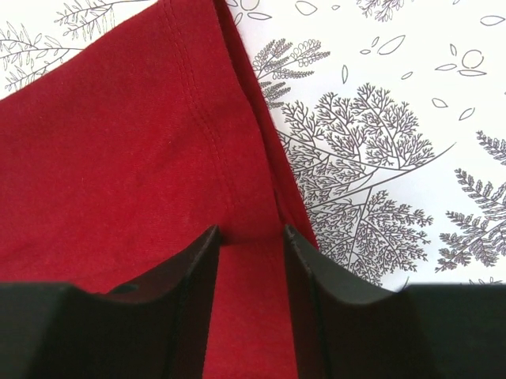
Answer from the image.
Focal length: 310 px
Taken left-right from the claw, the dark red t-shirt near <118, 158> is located 7.0cm to the left.
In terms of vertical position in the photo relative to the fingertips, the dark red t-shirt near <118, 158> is further up.
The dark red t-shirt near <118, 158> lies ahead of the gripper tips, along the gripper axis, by 3.9cm.
